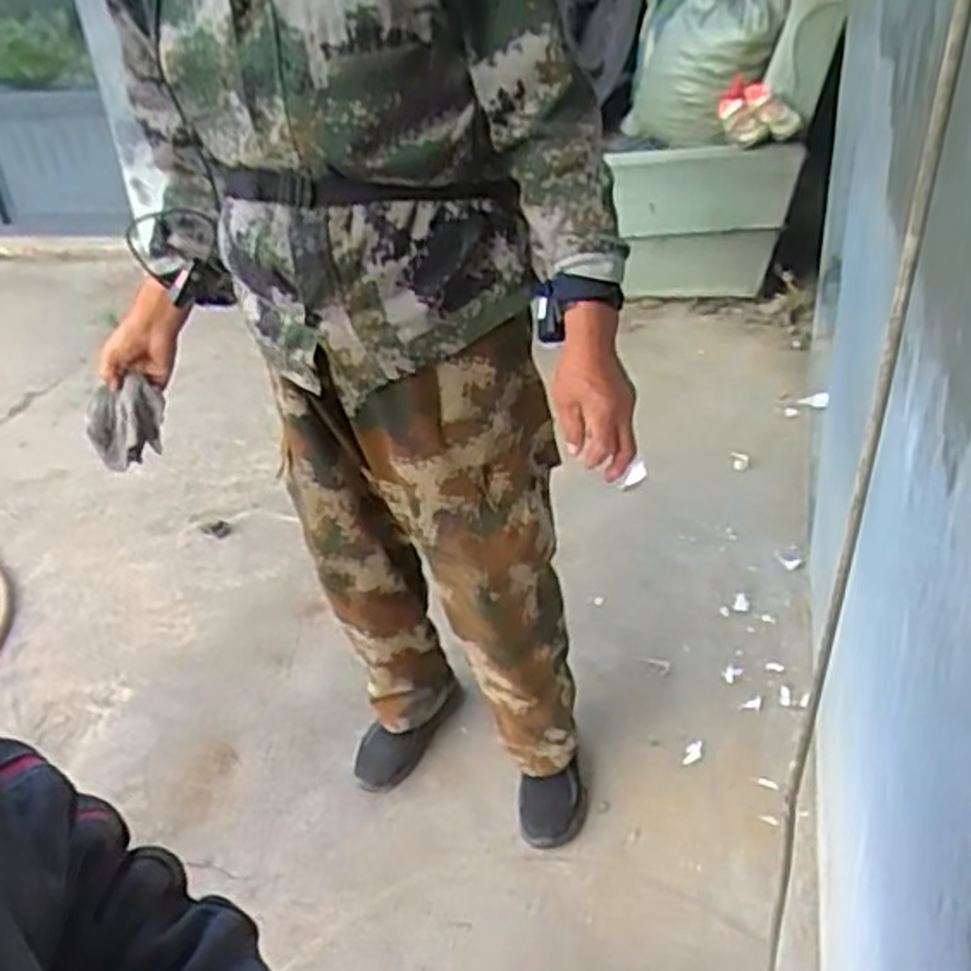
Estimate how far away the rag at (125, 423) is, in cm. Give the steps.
Edges: (127, 375), (126, 471)
Actual size ~ 14.1 cm
Apparent size = sqrt((127 - 126)**2 + (471 - 375)**2) = 96 px
Focal length ~ 980 px
Depth = focal length * actual size / apparent size = 980 * 14.1 / 96 = 143.9 cm
